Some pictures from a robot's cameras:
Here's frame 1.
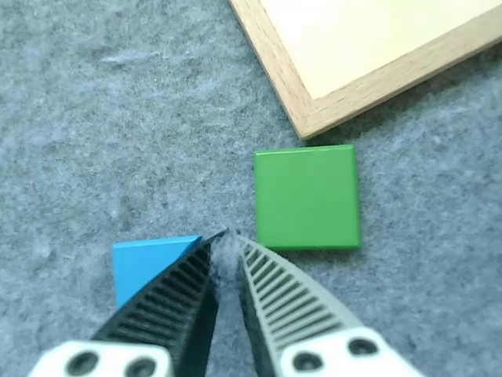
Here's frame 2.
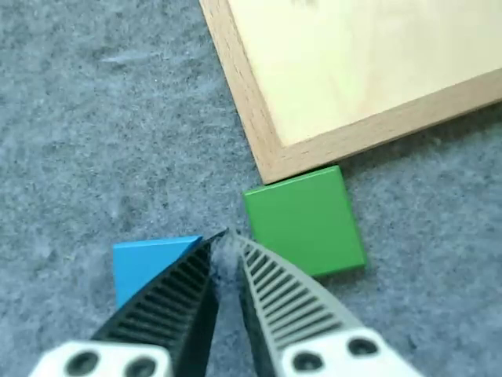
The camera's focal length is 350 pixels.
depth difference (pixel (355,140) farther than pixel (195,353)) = 29 mm
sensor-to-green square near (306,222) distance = 120 mm
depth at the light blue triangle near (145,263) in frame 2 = 129 mm
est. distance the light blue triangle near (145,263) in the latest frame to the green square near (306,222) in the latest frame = 60 mm
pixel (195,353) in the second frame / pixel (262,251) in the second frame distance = 36 mm
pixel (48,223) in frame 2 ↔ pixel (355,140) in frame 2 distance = 126 mm
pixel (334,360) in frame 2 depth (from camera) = 68 mm
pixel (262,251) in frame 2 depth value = 112 mm
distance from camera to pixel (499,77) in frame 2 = 114 mm
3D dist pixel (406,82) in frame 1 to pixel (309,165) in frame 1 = 44 mm
